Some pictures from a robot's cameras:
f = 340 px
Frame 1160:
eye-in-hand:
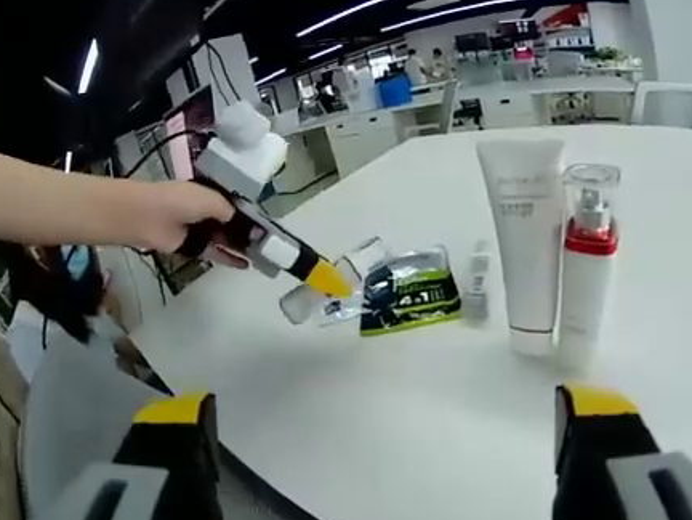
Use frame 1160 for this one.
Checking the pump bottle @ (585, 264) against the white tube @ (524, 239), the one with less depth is the pump bottle.
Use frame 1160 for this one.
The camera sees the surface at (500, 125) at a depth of 2086 millimeters.
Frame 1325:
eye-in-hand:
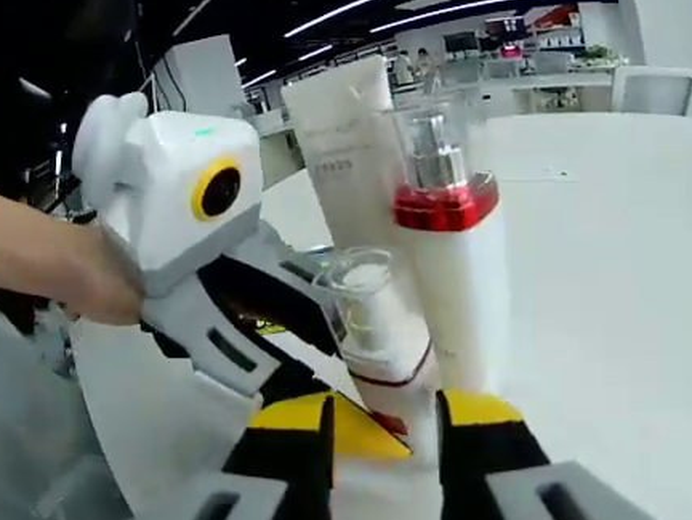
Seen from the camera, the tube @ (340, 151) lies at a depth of 149 millimeters.
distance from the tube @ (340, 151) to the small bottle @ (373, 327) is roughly 83 millimeters
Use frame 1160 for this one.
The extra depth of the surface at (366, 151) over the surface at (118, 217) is 2698 millimeters.
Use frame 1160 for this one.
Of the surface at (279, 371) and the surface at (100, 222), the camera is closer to the surface at (100, 222).
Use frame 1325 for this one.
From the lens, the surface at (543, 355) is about 184 millimeters away.
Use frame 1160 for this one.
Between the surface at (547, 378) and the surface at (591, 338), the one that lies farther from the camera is the surface at (547, 378).
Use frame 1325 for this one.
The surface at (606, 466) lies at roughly 105 millimeters from the camera.
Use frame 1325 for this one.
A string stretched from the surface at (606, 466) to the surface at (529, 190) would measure 376 millimeters.
